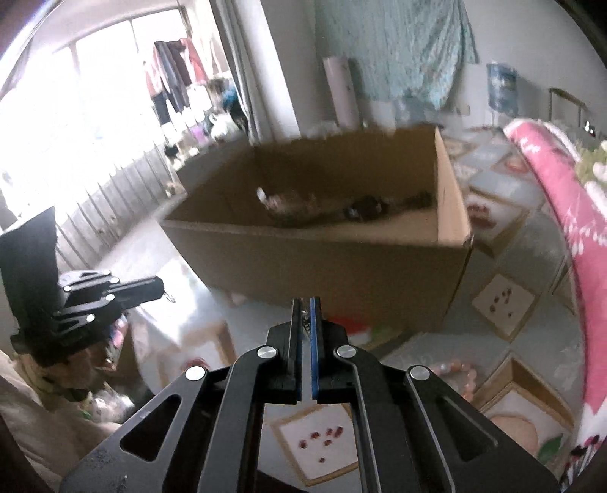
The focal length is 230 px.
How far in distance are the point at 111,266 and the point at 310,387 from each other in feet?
6.97

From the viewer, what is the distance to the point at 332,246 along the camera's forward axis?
14.0 cm

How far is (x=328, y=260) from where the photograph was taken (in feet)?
0.50

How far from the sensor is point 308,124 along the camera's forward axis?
1.74 meters

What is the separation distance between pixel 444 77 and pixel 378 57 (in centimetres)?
56.1

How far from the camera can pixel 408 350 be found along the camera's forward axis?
0.583 feet

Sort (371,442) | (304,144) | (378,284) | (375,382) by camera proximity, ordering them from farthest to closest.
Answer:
(304,144) > (378,284) > (375,382) > (371,442)

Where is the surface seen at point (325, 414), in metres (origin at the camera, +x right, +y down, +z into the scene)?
(0.012, 0.134, 0.155)

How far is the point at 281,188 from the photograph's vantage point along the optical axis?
409 millimetres

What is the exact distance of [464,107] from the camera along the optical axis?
1.31 meters

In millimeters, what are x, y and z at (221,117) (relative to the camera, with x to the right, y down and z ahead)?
(-687, -1017, 1496)

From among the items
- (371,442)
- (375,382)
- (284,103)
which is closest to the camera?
(371,442)

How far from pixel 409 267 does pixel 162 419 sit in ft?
0.46

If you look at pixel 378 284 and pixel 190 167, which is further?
pixel 190 167

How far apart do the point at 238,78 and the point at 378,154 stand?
5.852ft

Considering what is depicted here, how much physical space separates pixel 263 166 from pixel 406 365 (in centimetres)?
36.5

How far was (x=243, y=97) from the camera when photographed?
5.023 feet

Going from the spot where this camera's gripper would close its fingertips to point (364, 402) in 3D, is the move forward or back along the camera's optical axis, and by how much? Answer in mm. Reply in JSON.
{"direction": "back", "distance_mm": 73}

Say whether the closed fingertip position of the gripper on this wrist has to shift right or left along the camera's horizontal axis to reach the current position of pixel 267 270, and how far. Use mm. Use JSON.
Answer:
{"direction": "left", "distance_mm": 38}

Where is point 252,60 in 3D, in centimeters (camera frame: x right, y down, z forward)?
(-46.2, -149.7, 135.0)

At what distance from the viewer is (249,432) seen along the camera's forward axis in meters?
0.05

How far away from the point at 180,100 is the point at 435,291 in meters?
2.26

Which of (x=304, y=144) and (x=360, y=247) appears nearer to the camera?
(x=360, y=247)

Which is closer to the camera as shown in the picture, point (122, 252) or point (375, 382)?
point (375, 382)

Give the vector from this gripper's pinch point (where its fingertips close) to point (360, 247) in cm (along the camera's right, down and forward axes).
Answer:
(2.8, -3.7, 0.3)

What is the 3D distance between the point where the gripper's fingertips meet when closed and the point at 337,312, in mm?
86

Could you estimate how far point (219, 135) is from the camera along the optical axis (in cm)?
142.9
